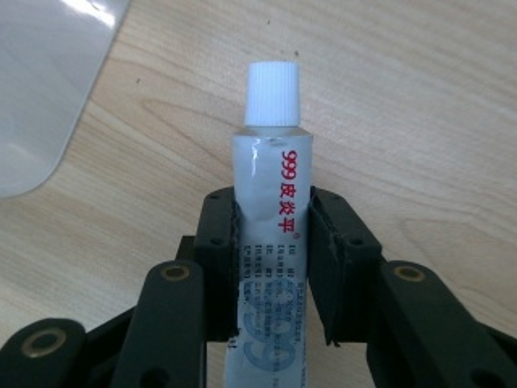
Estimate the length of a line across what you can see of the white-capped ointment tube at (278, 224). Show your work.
Real size ≈ 1.8 cm
Opposite edges: (240, 224), (307, 225)
Size in pixels = √((307 − 240)² + (225 − 224)²) = 67 px
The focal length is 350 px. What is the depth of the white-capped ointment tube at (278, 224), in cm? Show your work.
Distance from the camera = focal length × real size ÷ size in pixels = 350 × 1.8 ÷ 67 = 9.4 cm
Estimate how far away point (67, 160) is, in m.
0.143
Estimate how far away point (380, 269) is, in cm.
7.2
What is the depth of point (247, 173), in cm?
8.9
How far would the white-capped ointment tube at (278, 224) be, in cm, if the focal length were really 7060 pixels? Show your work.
Distance from the camera = focal length × real size ÷ size in pixels = 7060 × 1.8 ÷ 67 = 189.7 cm
